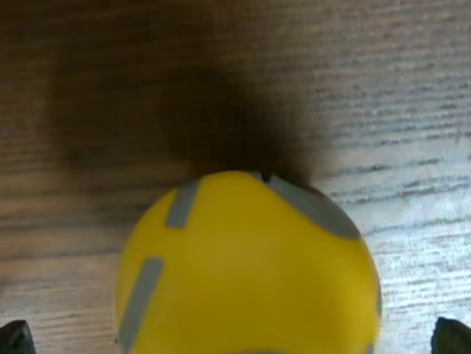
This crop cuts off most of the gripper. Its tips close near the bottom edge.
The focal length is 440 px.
[request] Compute the lateral displacement of the yellow toy from the center of the fingertips.
[reply] Right: 0.5cm
